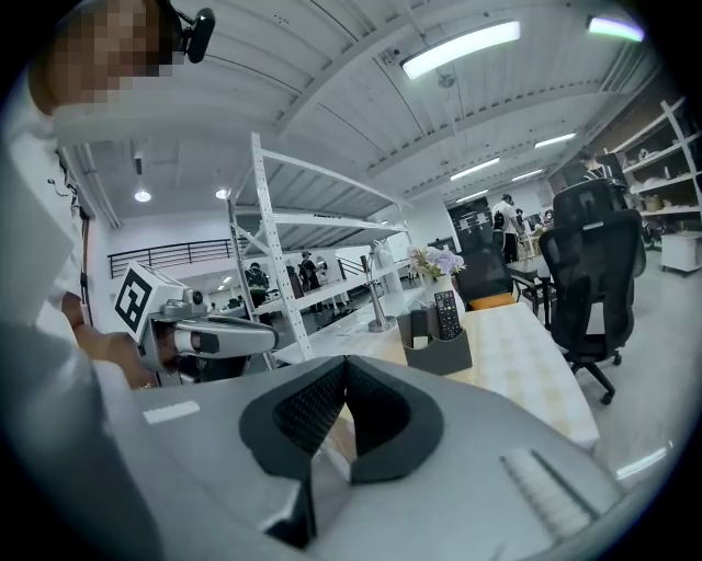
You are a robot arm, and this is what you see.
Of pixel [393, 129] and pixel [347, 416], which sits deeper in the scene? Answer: pixel [393, 129]
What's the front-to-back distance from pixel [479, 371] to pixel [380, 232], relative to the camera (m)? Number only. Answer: 1.516
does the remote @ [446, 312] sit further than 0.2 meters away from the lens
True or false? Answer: True.
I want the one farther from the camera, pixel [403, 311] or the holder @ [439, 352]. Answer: pixel [403, 311]
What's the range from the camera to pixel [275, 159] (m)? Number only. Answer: 0.807
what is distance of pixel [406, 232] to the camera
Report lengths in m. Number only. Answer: 2.207
